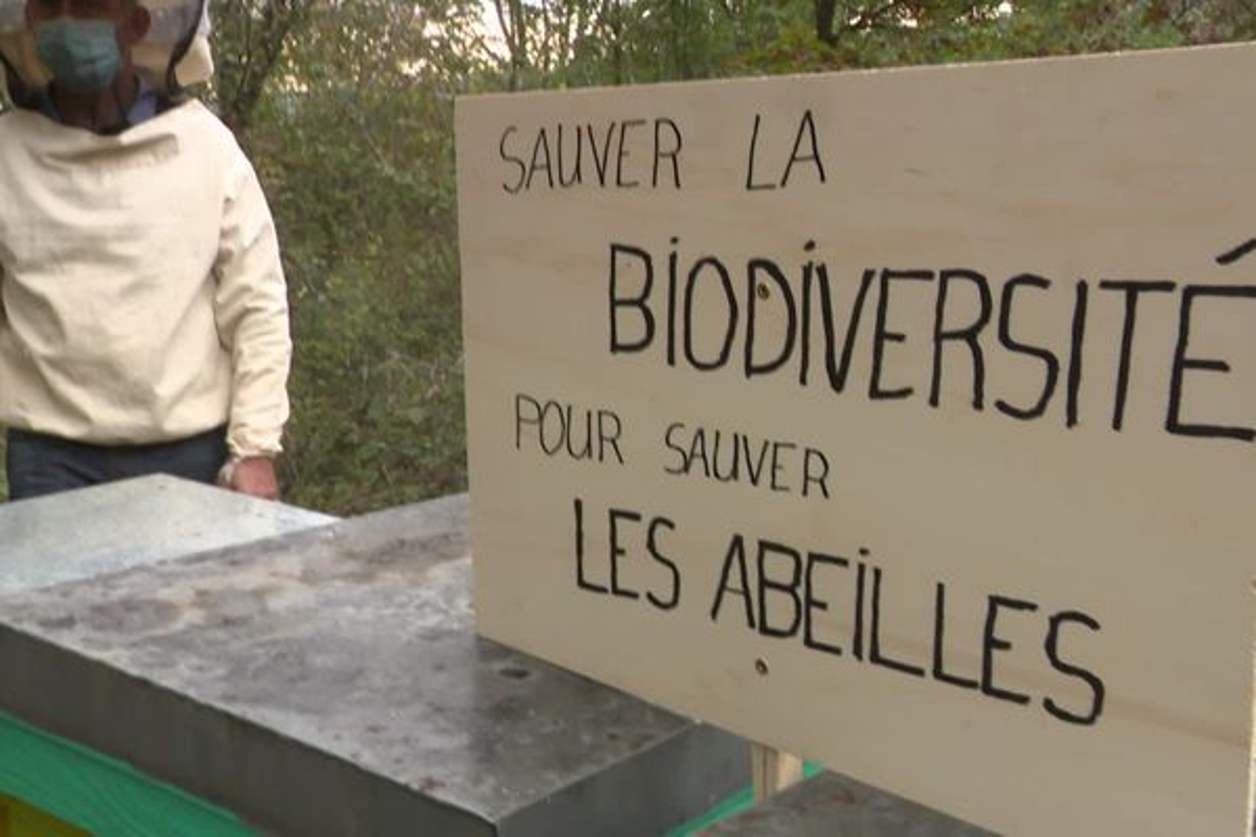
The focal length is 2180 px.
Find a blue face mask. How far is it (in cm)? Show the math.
Position in the image: (78, 53)
Opposite edges: (36, 30), (116, 72)
Size in the image = √((116 - 36)² + (72 - 30)²) = 90 px
Actual size ≈ 15.0 cm
Distance = focal length × actual size / size in the image = 2180 × 15.0 / 90 = 363.3 cm
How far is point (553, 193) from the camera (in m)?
2.308
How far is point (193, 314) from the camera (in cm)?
375.8
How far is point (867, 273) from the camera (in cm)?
212.9
